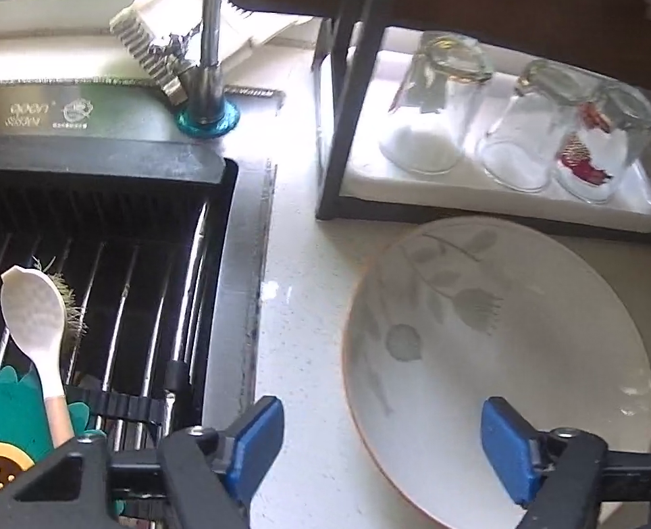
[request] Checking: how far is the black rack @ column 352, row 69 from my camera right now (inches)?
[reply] 8.6
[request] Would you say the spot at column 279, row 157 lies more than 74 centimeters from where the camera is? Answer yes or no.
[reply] no
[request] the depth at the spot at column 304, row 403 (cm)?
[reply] 25.0
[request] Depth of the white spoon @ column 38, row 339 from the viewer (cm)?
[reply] 29.6
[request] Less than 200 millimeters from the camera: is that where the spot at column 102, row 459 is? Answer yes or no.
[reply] yes
